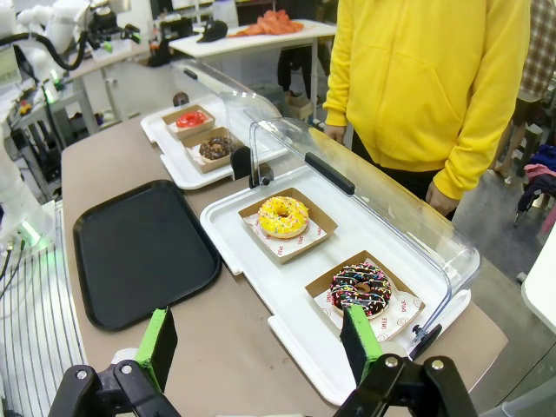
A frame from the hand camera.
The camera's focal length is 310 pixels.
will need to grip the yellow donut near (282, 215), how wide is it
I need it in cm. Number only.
9.0

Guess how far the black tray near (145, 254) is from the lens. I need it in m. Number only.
0.565

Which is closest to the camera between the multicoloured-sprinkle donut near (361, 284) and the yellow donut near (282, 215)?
multicoloured-sprinkle donut

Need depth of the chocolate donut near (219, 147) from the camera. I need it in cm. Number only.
77.0

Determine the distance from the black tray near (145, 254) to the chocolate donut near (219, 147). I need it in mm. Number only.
337

